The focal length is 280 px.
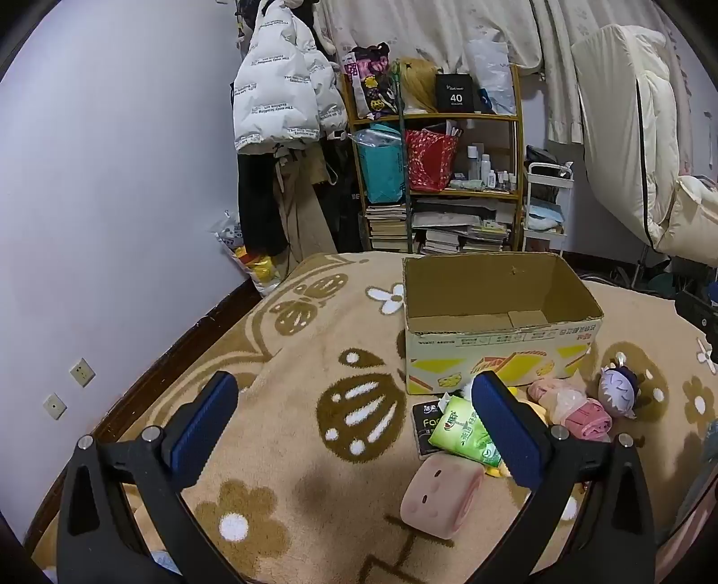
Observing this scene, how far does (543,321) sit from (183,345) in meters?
1.279

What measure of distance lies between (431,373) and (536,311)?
0.818 feet

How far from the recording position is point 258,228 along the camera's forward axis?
3.535ft

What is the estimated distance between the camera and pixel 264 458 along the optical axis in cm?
26.7

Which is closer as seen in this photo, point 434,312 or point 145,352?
point 434,312

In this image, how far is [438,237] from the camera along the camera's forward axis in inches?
45.74

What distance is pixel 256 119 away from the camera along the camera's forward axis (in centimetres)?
71.2

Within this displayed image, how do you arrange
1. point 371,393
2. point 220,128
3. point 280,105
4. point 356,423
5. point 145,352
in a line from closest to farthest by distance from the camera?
1. point 356,423
2. point 371,393
3. point 280,105
4. point 145,352
5. point 220,128

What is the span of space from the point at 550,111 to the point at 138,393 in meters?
2.097

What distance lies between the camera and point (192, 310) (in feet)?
3.586

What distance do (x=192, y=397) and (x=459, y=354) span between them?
0.385 metres

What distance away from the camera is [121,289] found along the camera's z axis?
77.3cm

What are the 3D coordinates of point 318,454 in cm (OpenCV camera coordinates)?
(-4.1, 18.0, 27.1)

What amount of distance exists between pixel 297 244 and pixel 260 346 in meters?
0.847

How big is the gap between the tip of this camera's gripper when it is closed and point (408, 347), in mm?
146

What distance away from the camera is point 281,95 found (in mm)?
706

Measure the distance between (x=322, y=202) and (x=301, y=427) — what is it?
43.25 inches

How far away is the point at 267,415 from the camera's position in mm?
317

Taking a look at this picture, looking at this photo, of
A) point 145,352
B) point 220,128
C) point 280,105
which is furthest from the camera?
point 220,128

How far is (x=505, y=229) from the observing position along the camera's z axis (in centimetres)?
104.6

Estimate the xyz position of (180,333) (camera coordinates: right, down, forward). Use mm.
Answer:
(-778, 179, 1047)

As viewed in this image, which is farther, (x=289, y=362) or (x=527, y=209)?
(x=527, y=209)

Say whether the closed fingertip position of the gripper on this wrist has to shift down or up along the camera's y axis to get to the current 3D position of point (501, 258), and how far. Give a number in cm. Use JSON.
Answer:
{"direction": "up", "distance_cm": 8.4}

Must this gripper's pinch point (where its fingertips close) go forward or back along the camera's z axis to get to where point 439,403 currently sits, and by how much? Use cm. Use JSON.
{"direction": "forward", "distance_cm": 13.5}

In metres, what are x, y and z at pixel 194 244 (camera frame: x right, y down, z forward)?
(-0.698, -0.211, 1.047)

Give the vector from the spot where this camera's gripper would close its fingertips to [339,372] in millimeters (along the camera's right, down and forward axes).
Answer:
(-20, 71, 231)

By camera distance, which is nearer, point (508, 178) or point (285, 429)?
point (285, 429)
